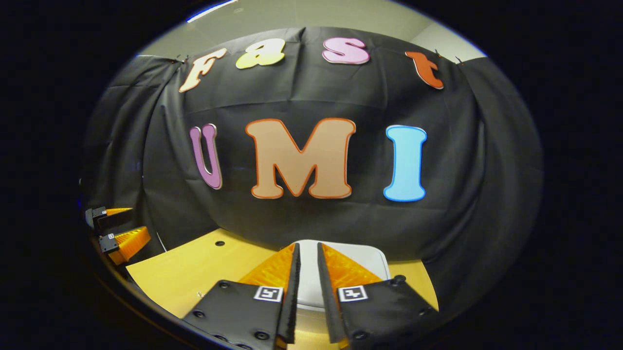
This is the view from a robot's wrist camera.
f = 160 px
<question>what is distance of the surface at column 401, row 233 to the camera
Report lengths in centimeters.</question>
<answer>46.5 centimeters.</answer>
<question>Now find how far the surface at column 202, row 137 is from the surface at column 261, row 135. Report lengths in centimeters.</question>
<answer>28.7 centimeters.</answer>
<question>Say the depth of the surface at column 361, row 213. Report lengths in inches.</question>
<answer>19.6 inches.</answer>
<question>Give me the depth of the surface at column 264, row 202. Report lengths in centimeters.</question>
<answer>54.0 centimeters.</answer>
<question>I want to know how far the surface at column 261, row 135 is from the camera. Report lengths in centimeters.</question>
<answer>45.5 centimeters.</answer>
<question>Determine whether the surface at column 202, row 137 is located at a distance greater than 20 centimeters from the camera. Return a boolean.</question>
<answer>True</answer>
